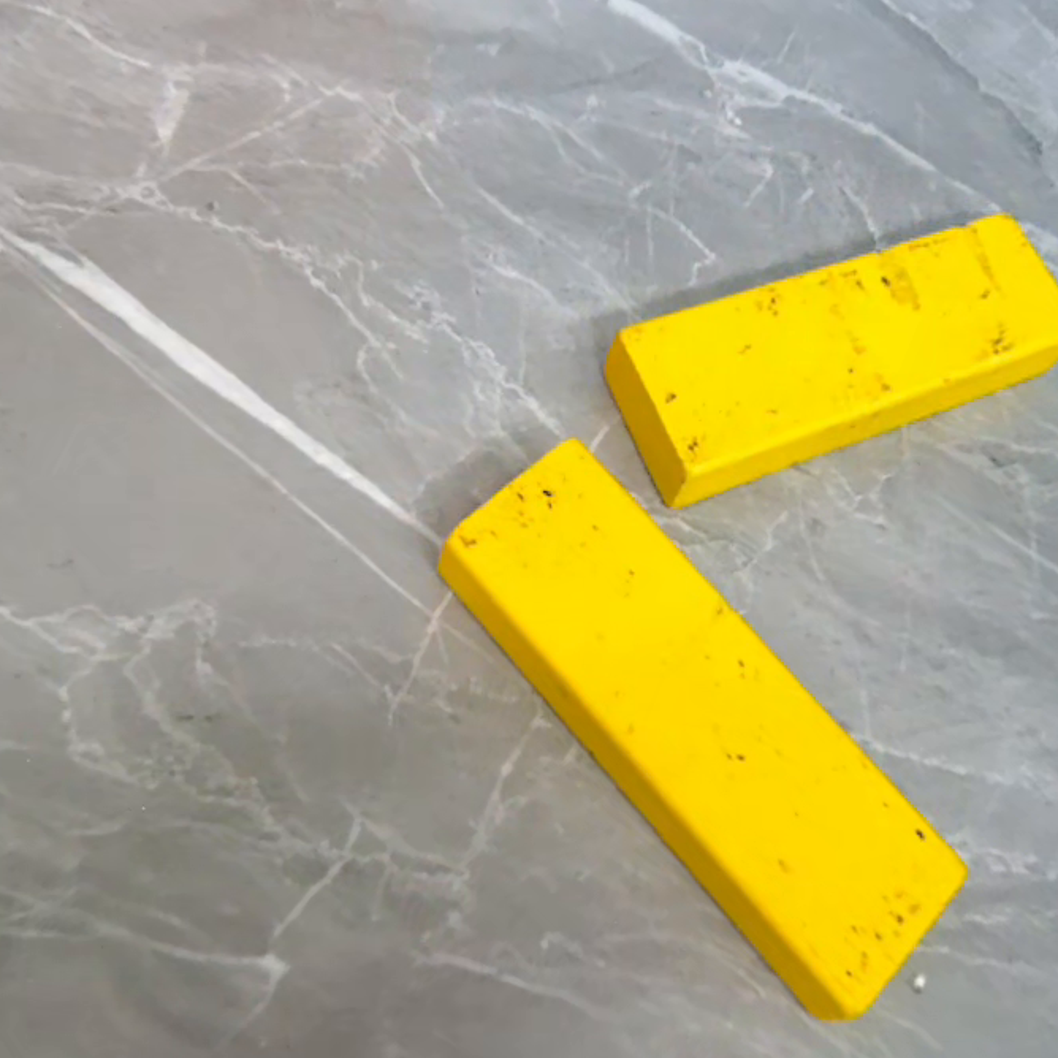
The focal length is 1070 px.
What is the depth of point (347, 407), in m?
0.193
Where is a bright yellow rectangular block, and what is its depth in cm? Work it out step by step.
Location: (791, 369)
Edge pixels: (814, 270), (874, 434)
Apparent span = sqrt((874 - 814)**2 + (434 - 270)**2) = 175 px
Physical span ~ 3.1 cm
Depth = focal length * physical span / apparent span = 1070 * 3.1 / 175 = 19.0 cm
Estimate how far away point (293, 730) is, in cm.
16.9
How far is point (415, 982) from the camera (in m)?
0.158
